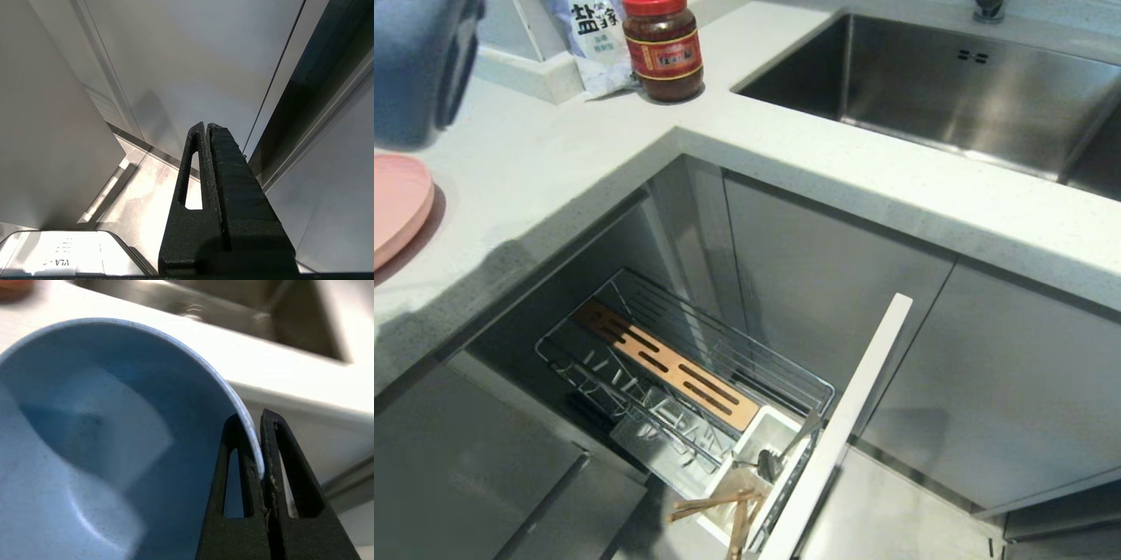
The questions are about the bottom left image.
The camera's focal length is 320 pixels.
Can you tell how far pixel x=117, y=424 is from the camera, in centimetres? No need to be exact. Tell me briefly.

In camera coordinates, pixel x=117, y=424 has a depth of 17 cm.

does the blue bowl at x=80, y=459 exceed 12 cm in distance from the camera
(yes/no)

Yes

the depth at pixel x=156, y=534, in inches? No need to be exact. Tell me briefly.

Seen from the camera, pixel x=156, y=534 lies at a depth of 7 in.

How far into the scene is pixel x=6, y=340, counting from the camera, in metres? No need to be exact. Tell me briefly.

The camera is separated from pixel x=6, y=340 by 0.37 m.

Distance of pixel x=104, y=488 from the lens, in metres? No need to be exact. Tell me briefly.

In this image, the depth of pixel x=104, y=488 is roughly 0.17 m.

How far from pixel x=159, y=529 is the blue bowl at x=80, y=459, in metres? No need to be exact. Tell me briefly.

A string stretched from the blue bowl at x=80, y=459 to pixel x=159, y=529 would measure 0.05 m.

